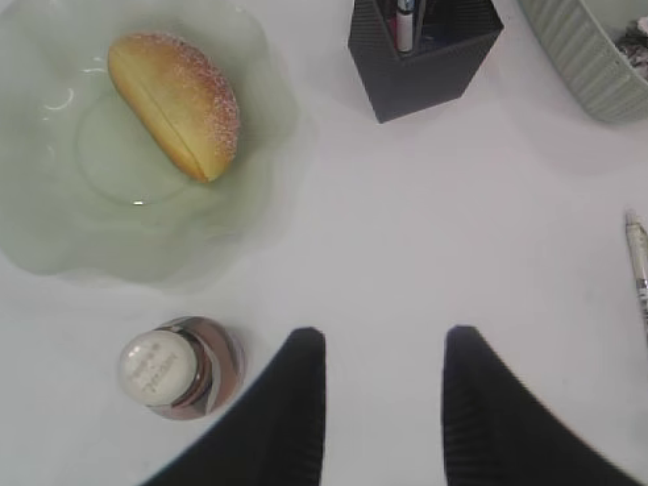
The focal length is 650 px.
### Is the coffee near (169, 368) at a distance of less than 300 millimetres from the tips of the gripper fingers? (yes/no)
Yes

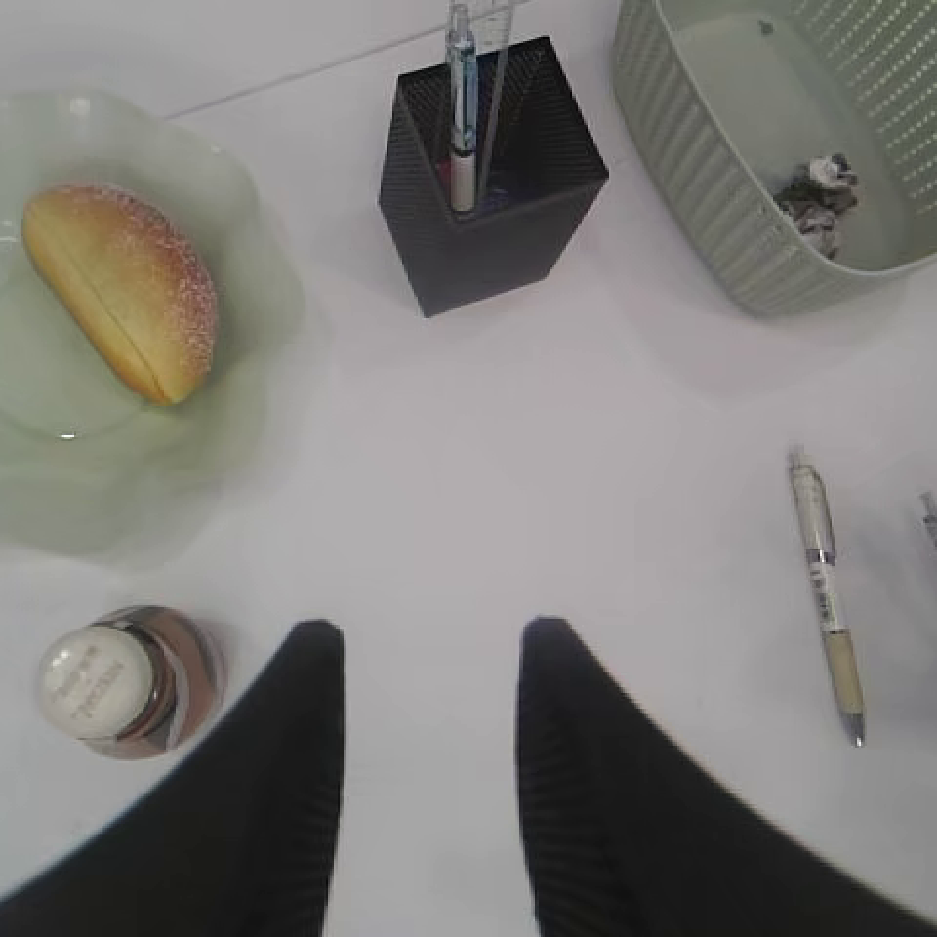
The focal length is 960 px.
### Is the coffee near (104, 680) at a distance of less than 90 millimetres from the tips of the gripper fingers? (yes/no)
No

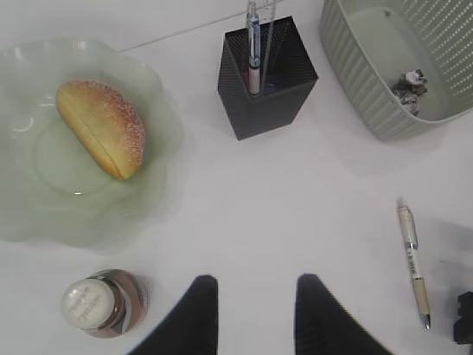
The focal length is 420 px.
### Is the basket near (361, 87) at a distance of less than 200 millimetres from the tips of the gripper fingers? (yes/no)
No

